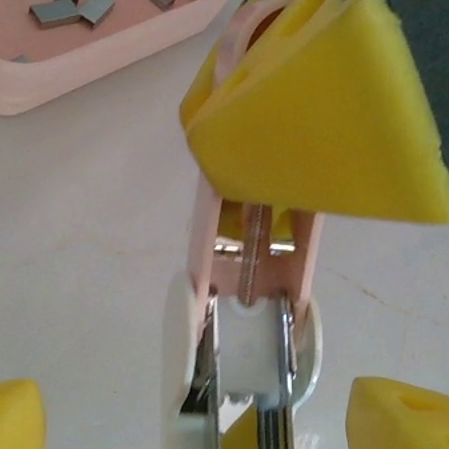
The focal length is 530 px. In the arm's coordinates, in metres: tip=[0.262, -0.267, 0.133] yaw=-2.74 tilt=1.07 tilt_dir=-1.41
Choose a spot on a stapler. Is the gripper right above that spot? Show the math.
Stapler: pixel (187, 397)
Spot straight below the gripper: (194, 405)
Gap right in the image ≈ -0.001 m
Gap up in the image ≈ 0.002 m
Image right, in the arm's axes = (cos(yaw), sin(yaw)) = (cos(-2.74), sin(-2.74)) = (-0.920, -0.391)
Image up, in the arm's axes = (-sin(yaw), cos(yaw)) = (0.391, -0.920)
Move = gap right × image right + gap up × image up = -0.001 × (-0.920, -0.391) + 0.002 × (0.391, -0.920) = (0.002, -0.001) m
New position = tip + move = (0.262, -0.267) + (0.002, -0.001) = (0.264, -0.268) m
Length of the move = √(0.002² + (-0.001)²) = 0.002 m
Lined up (within 0.02 m)? 0.002 < 0.02, so yes
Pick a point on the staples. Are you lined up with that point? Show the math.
Staples: pixel (55, 13)
Spot straight below the gripper: (194, 405)
Gap right in the image ≈ -0.036 m
Gap up in the image ≈ 0.220 m
Image right, in the arm's axes = (cos(yaw), sin(yaw)) = (cos(-2.74), sin(-2.74)) = (-0.920, -0.391)
Image up, in the arm's axes = (-sin(yaw), cos(yaw)) = (0.391, -0.920)
Move = gap right × image right + gap up × image up = -0.036 × (-0.920, -0.391) + 0.220 × (0.391, -0.920) = (0.119, -0.188) m
New position = tip + move = (0.262, -0.267) + (0.119, -0.188) = (0.381, -0.455) m
Length of the move = √(0.119² + (-0.188)²) = 0.222 m
Lined up (within 0.02 m)? 0.222 ≥ 0.02, so no
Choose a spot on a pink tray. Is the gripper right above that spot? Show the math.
Pink tray: pixel (95, 71)
Spot straight below the gripper: (194, 405)
Gap right in the image ≈ -0.011 m
Gap up in the image ≈ 0.181 m
Image right, in the arm's axes = (cos(yaw), sin(yaw)) = (cos(-2.74), sin(-2.74)) = (-0.920, -0.391)
Image up, in the arm's axes = (-sin(yaw), cos(yaw)) = (0.391, -0.920)
Move = gap right × image right + gap up × image up = -0.011 × (-0.920, -0.391) + 0.181 × (0.391, -0.920) = (0.081, -0.162) m
New position = tip + move = (0.262, -0.267) + (0.081, -0.162) = (0.343, -0.429) m
Length of the move = √(0.081² + (-0.162)²) = 0.181 m
Lined up (within 0.02 m)? 0.181 ≥ 0.02, so no
